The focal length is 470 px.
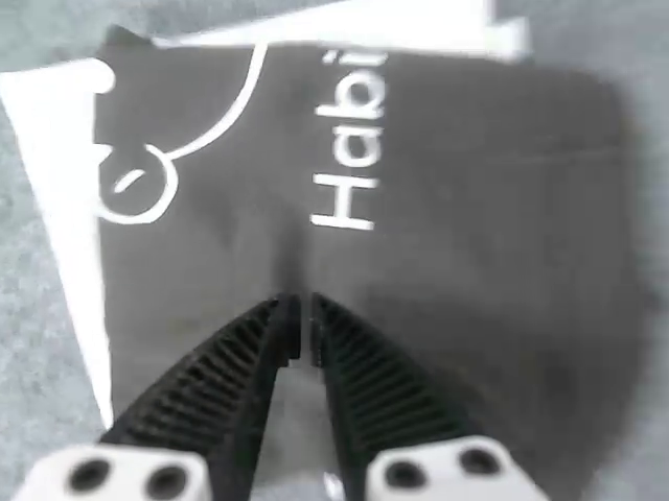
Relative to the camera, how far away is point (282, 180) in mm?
158

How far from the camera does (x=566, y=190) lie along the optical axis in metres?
0.160

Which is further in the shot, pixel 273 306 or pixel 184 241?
pixel 184 241

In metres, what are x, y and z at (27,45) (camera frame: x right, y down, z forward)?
(-0.107, -0.071, 0.168)

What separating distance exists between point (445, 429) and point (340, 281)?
0.081 metres

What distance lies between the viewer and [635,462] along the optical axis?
0.198 metres

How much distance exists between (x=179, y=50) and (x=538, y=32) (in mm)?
121

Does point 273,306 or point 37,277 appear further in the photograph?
point 37,277

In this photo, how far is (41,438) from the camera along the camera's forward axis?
198mm

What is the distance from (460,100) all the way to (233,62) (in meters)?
0.070

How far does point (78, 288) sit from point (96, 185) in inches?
1.71

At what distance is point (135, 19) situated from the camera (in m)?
0.167

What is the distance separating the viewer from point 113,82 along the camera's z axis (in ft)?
0.476

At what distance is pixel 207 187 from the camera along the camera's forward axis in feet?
0.513

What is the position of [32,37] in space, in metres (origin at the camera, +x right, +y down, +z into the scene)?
(-0.104, -0.074, 0.168)

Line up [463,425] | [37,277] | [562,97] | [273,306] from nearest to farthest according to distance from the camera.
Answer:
[463,425]
[273,306]
[562,97]
[37,277]

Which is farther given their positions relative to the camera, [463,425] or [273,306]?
[273,306]

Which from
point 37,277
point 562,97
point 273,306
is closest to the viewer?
point 273,306

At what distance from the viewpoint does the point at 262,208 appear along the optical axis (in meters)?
0.160

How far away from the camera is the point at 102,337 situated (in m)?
0.176

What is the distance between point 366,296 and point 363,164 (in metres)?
0.045

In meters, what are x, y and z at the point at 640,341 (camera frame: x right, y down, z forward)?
(0.118, 0.037, 0.181)
